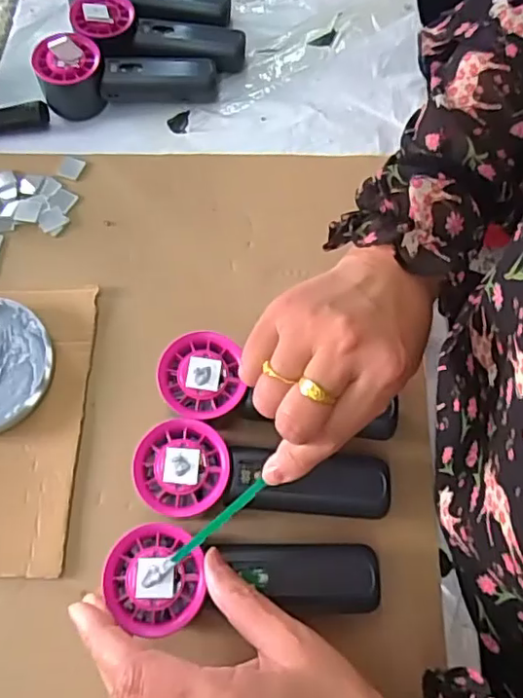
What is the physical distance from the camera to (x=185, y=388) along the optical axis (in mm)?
377

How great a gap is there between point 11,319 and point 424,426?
0.314 metres

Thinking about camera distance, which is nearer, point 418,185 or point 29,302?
point 418,185

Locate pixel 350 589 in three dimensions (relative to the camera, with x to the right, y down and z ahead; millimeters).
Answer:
(51, 137, 354)

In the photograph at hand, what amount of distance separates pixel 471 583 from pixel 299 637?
12.0 centimetres

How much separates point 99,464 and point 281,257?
205 millimetres

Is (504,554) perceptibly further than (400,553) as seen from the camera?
No

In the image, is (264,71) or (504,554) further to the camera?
(264,71)

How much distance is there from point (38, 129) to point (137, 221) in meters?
0.139

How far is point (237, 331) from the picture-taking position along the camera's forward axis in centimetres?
45.6

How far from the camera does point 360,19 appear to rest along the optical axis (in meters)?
0.559

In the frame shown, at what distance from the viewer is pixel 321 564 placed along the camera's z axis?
0.359 meters

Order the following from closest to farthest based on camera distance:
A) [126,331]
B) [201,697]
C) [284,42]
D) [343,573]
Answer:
[201,697] → [343,573] → [126,331] → [284,42]

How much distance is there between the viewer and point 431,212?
327mm

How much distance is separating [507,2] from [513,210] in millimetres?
121

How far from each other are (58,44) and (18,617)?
431mm

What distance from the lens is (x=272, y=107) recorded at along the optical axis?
0.523 meters

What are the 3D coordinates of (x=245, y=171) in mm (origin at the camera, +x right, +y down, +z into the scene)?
(-14, -153, 496)

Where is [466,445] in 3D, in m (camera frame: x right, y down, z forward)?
(0.119, 0.055, 0.353)

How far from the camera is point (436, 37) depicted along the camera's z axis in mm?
405

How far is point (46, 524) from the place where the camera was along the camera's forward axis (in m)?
0.398

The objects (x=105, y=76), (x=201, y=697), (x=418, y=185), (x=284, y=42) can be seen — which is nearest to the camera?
(x=201, y=697)

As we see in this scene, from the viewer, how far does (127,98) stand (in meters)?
0.512
